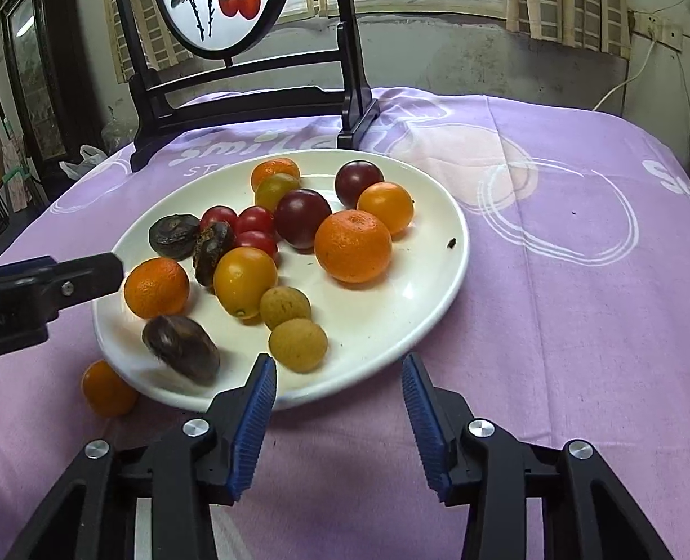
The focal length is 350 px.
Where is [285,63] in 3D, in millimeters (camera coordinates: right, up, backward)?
(-73, 265, -362)

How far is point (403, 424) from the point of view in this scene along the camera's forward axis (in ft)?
0.50

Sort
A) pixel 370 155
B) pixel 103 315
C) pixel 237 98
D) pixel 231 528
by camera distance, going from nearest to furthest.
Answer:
pixel 231 528
pixel 103 315
pixel 370 155
pixel 237 98

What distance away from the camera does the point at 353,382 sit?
0.441 ft

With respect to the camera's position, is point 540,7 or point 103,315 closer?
point 103,315

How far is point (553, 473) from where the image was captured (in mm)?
65

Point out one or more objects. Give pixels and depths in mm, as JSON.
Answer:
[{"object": "white plate", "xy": [428, 308], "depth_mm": 166}]

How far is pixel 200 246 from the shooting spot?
0.20 metres

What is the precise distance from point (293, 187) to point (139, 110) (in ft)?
1.29

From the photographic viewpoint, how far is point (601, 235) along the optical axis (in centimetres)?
21.4

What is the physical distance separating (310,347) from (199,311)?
94 millimetres

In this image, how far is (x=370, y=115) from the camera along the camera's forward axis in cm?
41.1

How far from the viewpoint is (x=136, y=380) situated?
0.14 metres

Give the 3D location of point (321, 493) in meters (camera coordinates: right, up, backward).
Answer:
(-0.010, -0.095, -0.133)

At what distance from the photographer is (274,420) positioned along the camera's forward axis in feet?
0.53

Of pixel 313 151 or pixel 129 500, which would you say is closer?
pixel 129 500

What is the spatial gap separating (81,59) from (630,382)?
186.2 centimetres

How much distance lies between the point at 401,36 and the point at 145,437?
40.95 inches
